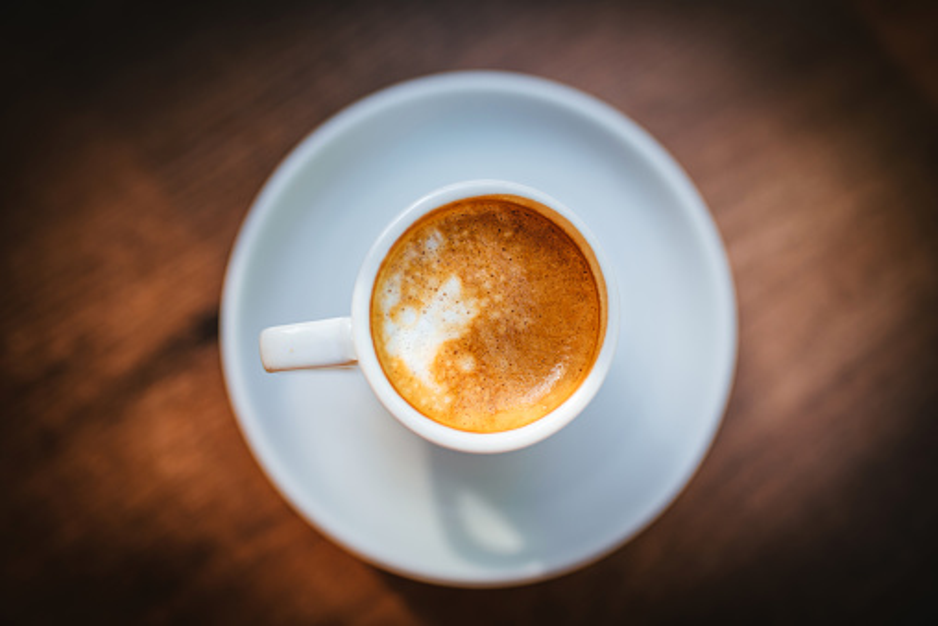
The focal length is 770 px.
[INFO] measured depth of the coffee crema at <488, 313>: 19.6 cm
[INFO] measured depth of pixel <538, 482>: 20.8 cm
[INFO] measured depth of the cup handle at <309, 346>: 17.1 cm
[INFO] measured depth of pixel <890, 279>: 24.2 cm
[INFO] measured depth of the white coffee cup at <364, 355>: 17.6 cm
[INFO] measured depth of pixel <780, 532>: 24.3 cm
